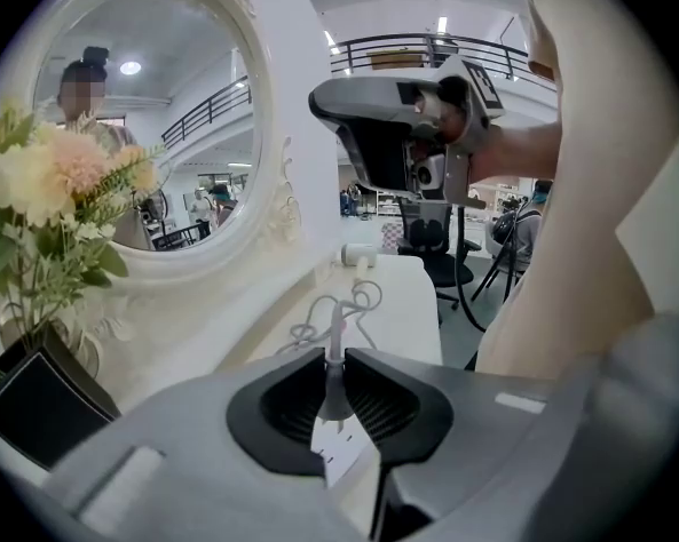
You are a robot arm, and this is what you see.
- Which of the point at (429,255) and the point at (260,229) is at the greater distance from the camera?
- the point at (429,255)
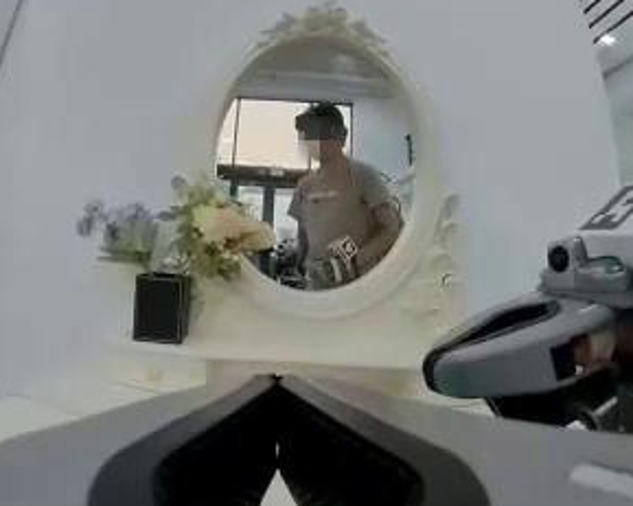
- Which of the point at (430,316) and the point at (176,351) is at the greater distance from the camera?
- the point at (430,316)
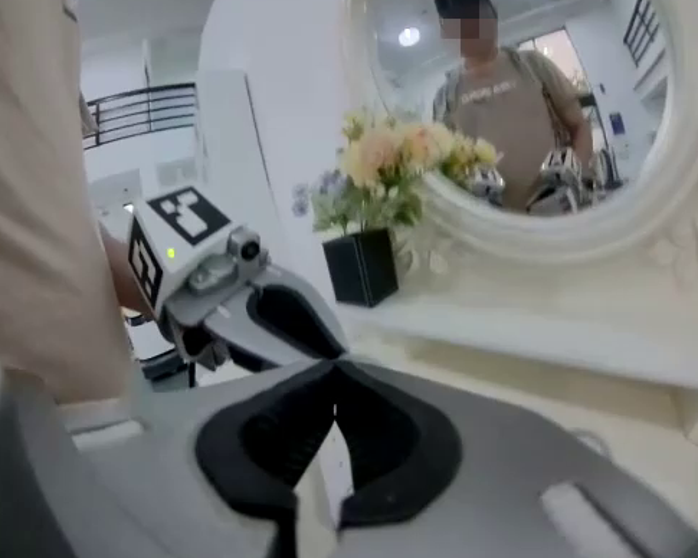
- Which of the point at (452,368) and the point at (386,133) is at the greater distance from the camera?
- the point at (452,368)
